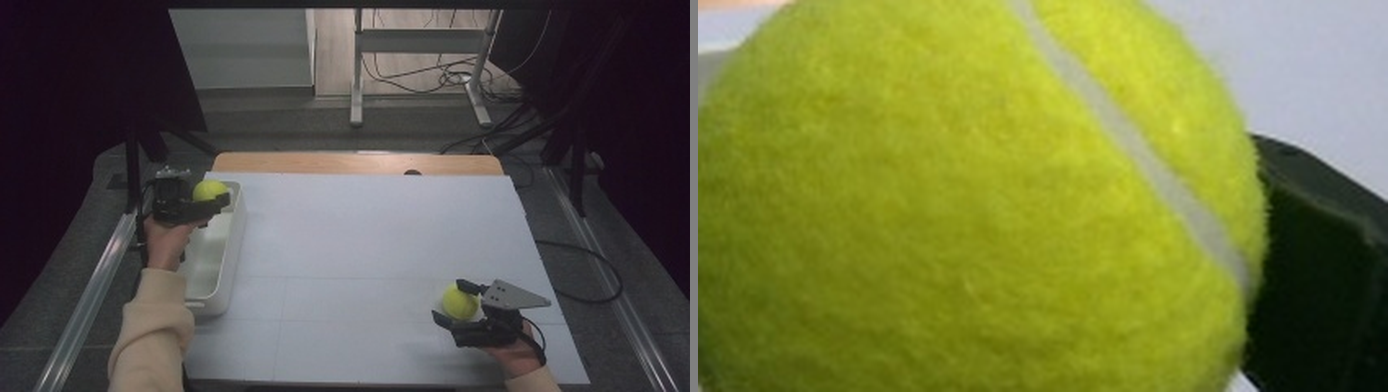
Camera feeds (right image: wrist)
<question>In three-dimensional space, how far apart are the spot at pixel 757,350 and the spot at pixel 1082,288? Answer in a sentence.</question>
<answer>In the real scene, the spot at pixel 757,350 and the spot at pixel 1082,288 are separated by 0.028m, point to point.</answer>
<question>does the spot at pixel 824,164 exceed 0.1m in distance from the camera
Return a boolean.</question>
<answer>false</answer>
<question>What's the depth of the spot at pixel 1014,241 in this frame? Answer in a sentence.</question>
<answer>From the viewpoint of this photo, the spot at pixel 1014,241 is 0.053m away.</answer>
